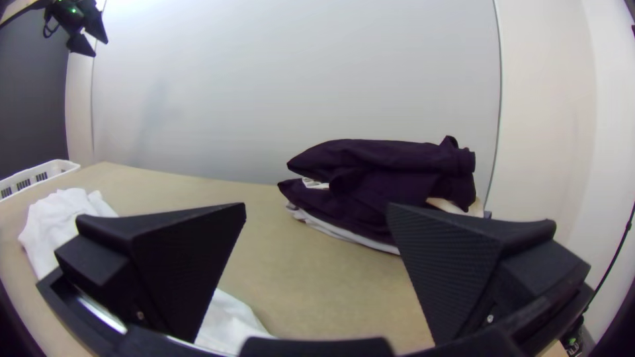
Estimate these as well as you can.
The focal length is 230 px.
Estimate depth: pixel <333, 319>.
I'd estimate 18.9 centimeters.
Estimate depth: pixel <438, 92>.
I'd estimate 60.9 centimeters.
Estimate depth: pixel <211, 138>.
I'd estimate 70.2 centimeters.
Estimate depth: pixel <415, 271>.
I'd estimate 7.5 centimeters.
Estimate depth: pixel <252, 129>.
I'd estimate 68.3 centimeters.
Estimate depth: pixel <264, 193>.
I'd estimate 52.2 centimeters.
